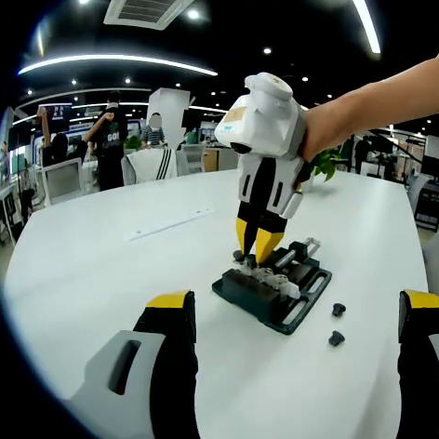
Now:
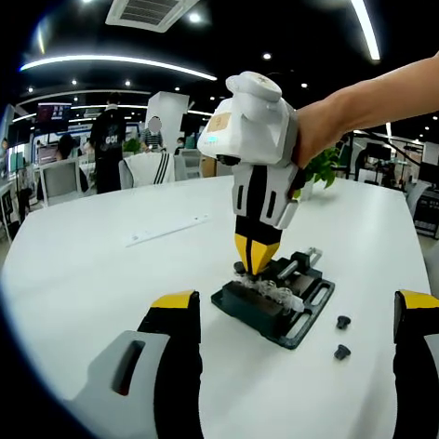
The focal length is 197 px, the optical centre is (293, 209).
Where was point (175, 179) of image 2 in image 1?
[177, 174]
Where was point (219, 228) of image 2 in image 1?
[220, 220]
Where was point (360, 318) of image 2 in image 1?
[356, 307]
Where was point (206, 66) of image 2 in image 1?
[207, 62]
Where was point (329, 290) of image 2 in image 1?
[326, 279]
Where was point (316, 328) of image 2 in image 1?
[312, 315]
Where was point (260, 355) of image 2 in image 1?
[258, 341]
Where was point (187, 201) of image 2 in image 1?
[189, 195]
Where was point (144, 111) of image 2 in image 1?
[145, 108]
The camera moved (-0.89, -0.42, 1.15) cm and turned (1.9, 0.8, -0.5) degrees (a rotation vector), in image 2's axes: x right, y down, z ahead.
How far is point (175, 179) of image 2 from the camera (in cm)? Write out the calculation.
Match in image 1: (177, 174)
Lens distortion: too large to triangulate
Depth ≈ 102.1 cm
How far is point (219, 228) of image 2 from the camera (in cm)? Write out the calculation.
Match in image 1: (220, 220)
Lens distortion: small
Corrected for the turn = (220, 220) rotated by (-1.9, -0.8, 0.5) degrees = (217, 226)
Shift in x = 217 − 219 = -2 px, too small to triangulate
Depth ≈ 48.9 cm
